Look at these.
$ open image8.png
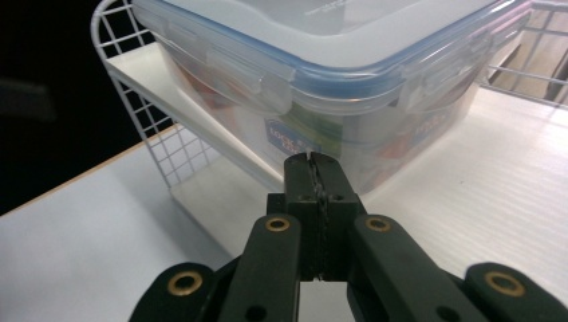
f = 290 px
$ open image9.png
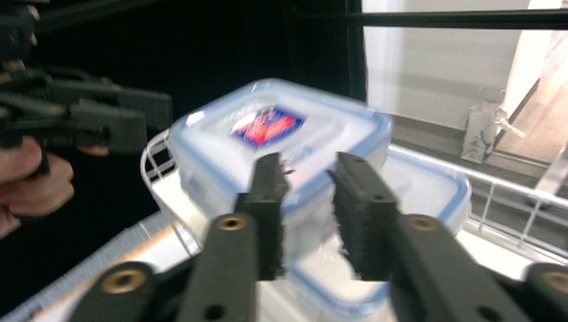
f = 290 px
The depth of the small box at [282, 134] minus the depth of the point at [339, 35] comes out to -41.9 inches.
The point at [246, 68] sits 59.1 inches from the camera.
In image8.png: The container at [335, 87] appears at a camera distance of 3.3 inches.
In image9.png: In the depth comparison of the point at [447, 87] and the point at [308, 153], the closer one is the point at [308, 153].
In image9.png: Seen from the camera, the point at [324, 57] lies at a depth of 53.2 inches.
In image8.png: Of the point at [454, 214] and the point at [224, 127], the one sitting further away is the point at [454, 214].
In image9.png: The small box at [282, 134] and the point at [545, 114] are 78.5 inches apart.
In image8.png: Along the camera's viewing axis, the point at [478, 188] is 14.3 inches out.
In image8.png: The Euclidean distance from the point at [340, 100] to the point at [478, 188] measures 14.4 inches.
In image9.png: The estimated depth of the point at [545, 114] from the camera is 61.5 inches.
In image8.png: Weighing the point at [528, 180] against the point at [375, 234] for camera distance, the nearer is the point at [375, 234].
